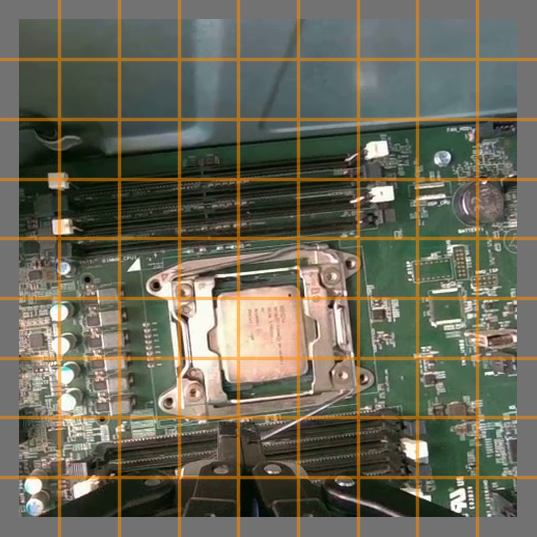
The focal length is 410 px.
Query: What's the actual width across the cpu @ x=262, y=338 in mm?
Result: about 42 mm
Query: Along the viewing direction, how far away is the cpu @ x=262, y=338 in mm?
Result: about 188 mm
